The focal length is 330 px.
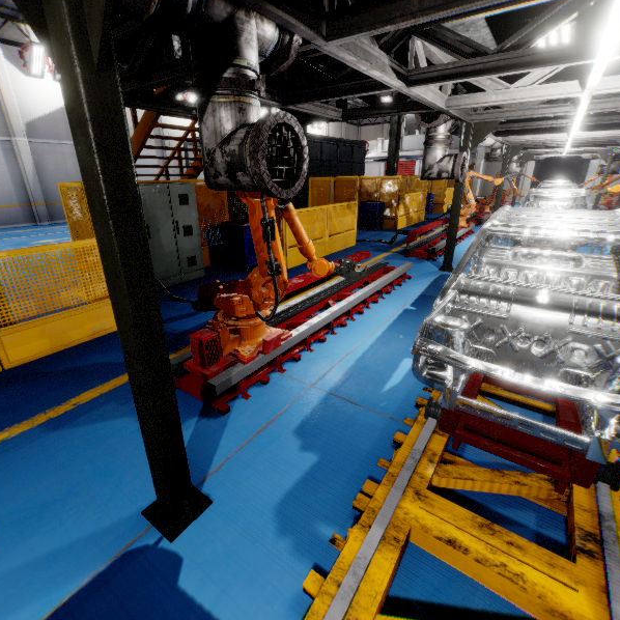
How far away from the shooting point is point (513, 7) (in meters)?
3.55

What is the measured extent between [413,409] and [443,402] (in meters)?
0.93

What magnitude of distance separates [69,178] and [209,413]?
20459 mm

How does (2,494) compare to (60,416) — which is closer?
(2,494)

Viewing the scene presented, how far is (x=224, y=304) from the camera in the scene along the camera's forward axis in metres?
3.52

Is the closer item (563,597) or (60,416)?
(563,597)

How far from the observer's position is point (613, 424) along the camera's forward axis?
7.56 ft

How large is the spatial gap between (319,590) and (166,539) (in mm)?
1145

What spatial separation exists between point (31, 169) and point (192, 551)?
2103 cm

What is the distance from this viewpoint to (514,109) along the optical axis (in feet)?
22.5

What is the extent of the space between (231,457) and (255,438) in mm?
298

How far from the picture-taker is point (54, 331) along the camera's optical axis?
465cm

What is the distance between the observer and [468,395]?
10.5 feet

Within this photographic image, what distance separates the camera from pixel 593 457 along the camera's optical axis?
7.34 feet

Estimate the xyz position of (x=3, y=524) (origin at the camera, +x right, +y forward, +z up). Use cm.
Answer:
(-223, 239, -156)

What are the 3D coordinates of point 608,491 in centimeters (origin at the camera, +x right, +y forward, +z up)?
(209, 239, -127)

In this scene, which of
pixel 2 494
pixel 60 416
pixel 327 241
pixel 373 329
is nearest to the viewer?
pixel 2 494

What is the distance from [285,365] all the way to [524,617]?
307 centimetres

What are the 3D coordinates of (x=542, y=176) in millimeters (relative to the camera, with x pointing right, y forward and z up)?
(23213, 33445, 13325)

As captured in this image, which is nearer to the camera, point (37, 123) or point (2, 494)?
point (2, 494)

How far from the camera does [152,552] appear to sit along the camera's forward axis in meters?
2.23

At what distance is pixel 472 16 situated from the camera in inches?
147

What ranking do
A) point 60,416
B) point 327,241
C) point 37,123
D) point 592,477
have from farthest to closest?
1. point 37,123
2. point 327,241
3. point 60,416
4. point 592,477
